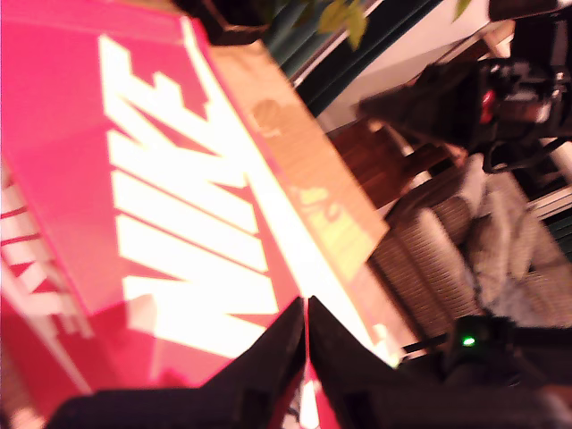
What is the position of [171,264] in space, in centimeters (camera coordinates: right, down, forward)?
(-7.6, 2.6, 24.6)

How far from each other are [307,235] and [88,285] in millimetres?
193

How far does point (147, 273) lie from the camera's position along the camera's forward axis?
23.3 centimetres

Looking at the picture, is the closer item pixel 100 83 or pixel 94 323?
pixel 94 323

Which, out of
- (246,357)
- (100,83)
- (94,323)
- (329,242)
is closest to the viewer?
(246,357)

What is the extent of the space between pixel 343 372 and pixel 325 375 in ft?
0.037

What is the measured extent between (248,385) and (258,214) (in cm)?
24.9

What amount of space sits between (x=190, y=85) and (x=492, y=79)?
9.21 inches

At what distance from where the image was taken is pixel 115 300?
0.214 metres

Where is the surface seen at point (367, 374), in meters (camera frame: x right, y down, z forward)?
(0.015, 0.031, 0.083)

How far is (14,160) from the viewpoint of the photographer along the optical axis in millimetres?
210

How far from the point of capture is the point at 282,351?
9.4cm

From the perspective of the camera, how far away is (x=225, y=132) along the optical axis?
0.343 metres

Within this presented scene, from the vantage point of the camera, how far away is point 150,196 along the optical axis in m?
0.259

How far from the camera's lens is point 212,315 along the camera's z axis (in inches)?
9.85

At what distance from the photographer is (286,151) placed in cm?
60.8

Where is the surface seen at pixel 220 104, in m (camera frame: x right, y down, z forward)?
(-0.067, -0.105, 0.356)

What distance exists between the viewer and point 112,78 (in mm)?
282

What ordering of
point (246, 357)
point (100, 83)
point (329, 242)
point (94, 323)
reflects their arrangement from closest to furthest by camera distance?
point (246, 357)
point (94, 323)
point (100, 83)
point (329, 242)

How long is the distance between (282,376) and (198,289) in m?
0.177

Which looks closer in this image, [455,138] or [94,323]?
[94,323]

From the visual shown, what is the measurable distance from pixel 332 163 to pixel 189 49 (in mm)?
370

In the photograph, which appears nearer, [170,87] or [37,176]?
[37,176]
